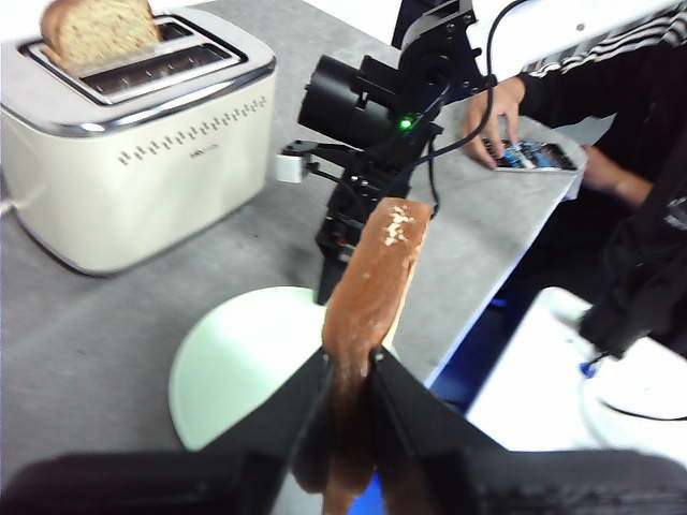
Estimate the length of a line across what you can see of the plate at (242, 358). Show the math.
True size ≈ 16.8 cm
Opposite edges: (170, 408), (313, 297)
Size in the image = sqrt((313 - 170)^2 + (408 - 297)^2) = 181 px
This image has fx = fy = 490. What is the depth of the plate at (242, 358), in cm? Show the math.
Distance from the camera = focal length * true size / size in the image = 490 * 16.8 / 181 = 45.5 cm
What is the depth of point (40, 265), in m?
0.482
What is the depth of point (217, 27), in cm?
51.1
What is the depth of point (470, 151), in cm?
79.1
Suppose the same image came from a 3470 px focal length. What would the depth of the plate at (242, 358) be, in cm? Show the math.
Distance from the camera = focal length * true size / size in the image = 3470 * 16.8 / 181 = 322.1 cm
